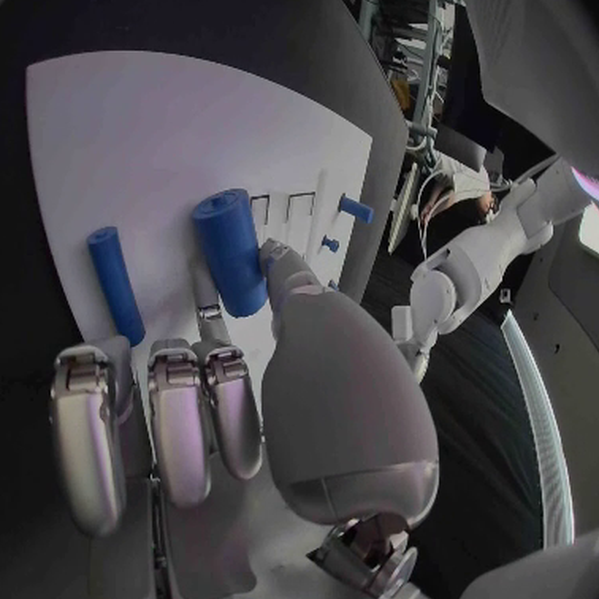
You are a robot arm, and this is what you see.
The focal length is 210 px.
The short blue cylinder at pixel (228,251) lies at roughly 11 cm from the camera.
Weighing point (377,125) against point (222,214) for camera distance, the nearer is point (222,214).
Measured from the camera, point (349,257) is 44 cm away.
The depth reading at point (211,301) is 12 cm.
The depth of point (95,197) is 6 cm.
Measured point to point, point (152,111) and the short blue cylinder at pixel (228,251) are 7 cm apart.
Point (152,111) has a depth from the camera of 7 cm.
